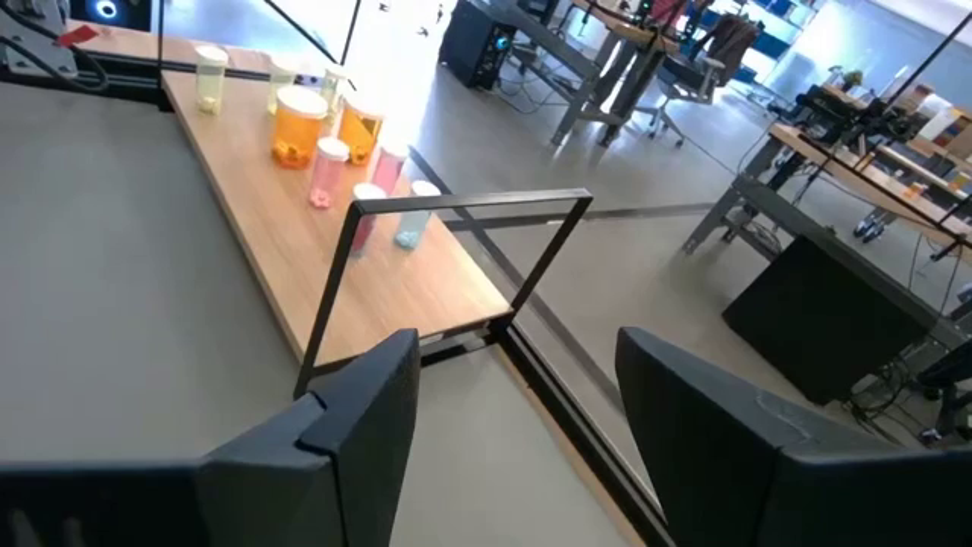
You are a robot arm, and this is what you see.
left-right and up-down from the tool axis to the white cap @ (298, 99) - 18 cm left; 4 cm up
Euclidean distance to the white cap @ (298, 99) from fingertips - 42 cm
